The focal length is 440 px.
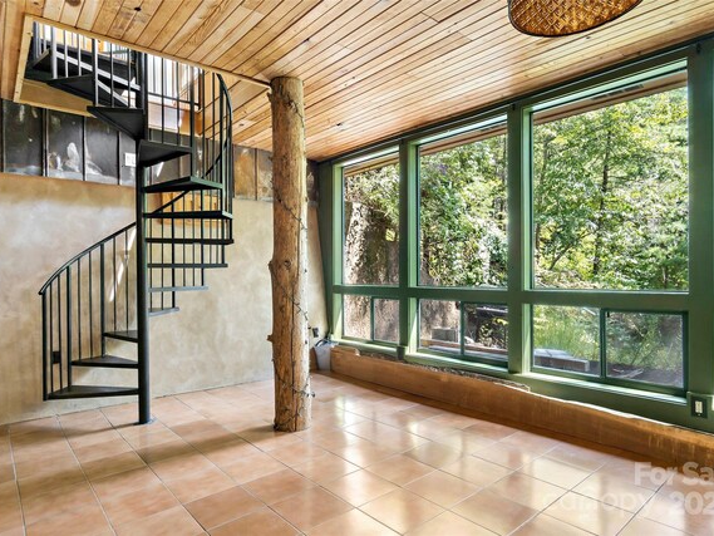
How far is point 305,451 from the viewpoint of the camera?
11.1ft

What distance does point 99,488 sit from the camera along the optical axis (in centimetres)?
286

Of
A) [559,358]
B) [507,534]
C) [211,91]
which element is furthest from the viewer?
[211,91]

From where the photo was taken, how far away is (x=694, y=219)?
3.22m

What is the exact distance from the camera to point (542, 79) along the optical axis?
3.87 metres

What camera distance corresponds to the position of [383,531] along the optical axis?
2.31 metres

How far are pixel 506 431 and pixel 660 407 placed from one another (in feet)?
3.88

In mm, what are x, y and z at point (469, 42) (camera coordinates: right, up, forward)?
(825, 1648, 3181)

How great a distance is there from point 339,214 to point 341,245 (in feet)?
1.55

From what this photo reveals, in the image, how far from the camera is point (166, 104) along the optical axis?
16.8 ft

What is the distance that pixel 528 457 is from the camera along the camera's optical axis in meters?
3.19

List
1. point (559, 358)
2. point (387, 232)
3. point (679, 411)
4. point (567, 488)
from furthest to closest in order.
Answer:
point (387, 232), point (559, 358), point (679, 411), point (567, 488)

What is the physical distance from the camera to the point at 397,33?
10.2 feet

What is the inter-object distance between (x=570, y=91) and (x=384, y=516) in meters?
3.73

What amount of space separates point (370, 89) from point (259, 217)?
246 centimetres

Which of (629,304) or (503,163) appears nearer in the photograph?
(629,304)

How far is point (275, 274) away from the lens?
3871mm

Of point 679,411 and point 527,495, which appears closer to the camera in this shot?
point 527,495

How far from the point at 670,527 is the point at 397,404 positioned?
262cm

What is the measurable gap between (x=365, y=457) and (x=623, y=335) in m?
2.37

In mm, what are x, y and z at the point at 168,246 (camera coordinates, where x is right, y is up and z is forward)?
(-2178, 247, 5096)

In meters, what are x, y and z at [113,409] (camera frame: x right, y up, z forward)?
(-2.52, -1.47, 4.57)

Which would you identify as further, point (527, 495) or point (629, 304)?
point (629, 304)
